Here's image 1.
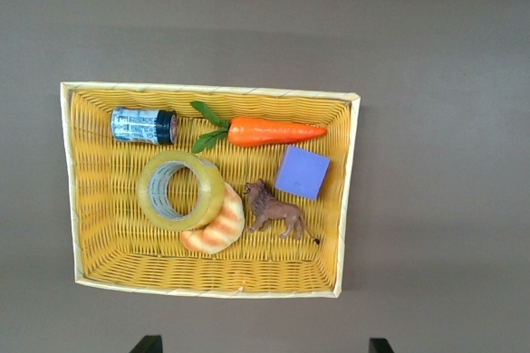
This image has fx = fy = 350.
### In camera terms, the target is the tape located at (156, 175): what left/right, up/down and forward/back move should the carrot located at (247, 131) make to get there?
left 128 mm, down 63 mm and back 2 mm

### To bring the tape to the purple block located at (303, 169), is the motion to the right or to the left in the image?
right

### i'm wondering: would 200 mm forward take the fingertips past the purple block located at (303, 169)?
no

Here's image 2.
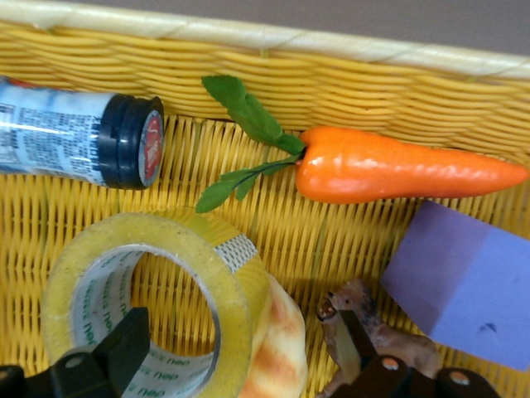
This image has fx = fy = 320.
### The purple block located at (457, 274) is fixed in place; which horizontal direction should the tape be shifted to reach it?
right

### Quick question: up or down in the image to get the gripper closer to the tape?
up

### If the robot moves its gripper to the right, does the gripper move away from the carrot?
no

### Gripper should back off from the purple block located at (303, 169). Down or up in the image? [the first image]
down

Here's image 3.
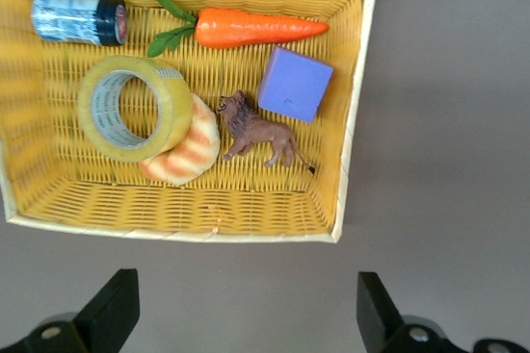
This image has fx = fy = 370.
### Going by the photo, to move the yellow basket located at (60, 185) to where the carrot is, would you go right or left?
right

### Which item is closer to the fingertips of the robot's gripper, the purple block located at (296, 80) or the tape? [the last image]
the purple block

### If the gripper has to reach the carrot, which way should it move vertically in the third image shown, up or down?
up

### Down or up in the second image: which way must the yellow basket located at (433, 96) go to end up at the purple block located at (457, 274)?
down

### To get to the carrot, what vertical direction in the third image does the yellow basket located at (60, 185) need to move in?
up

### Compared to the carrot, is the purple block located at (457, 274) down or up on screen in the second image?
down

